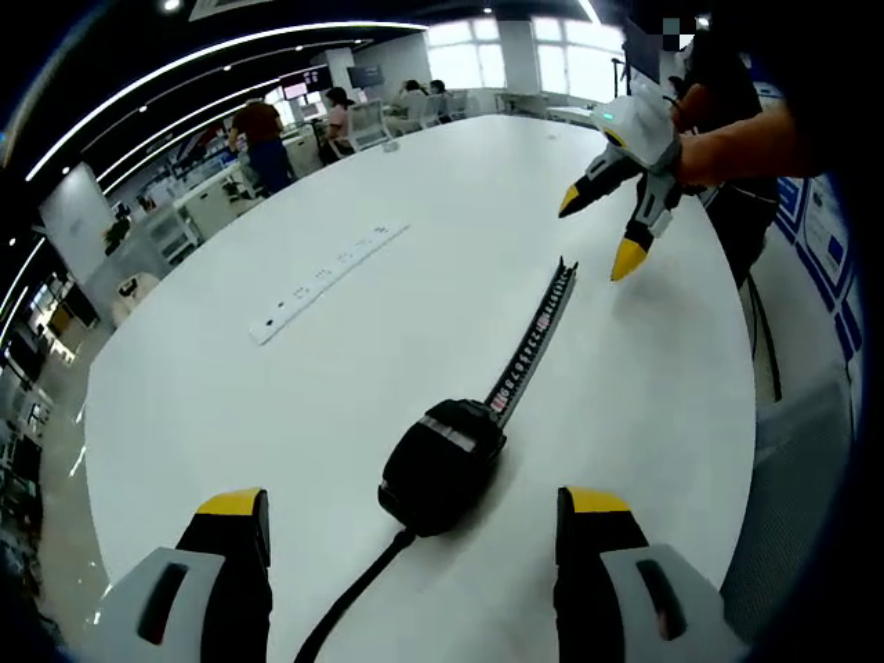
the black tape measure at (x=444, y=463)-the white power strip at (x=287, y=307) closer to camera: the black tape measure
